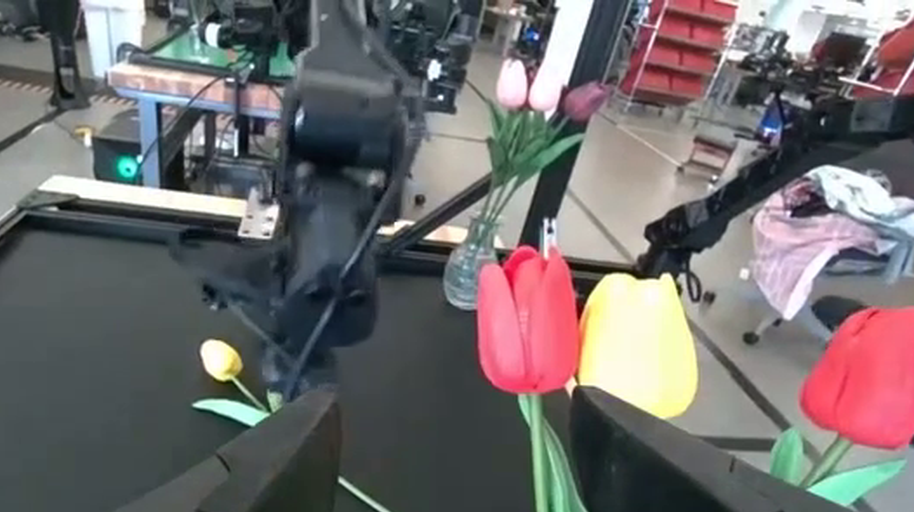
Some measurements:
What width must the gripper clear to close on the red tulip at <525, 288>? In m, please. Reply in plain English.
The red tulip at <525, 288> measures 0.030 m across.

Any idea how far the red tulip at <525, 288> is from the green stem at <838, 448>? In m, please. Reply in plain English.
The direct distance between the red tulip at <525, 288> and the green stem at <838, 448> works out to 0.121 m.

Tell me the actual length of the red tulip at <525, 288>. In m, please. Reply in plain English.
At its longest, the red tulip at <525, 288> measures roughly 0.045 m.

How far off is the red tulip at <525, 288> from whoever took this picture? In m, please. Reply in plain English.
The distance between the lens and the red tulip at <525, 288> is 0.169 m.

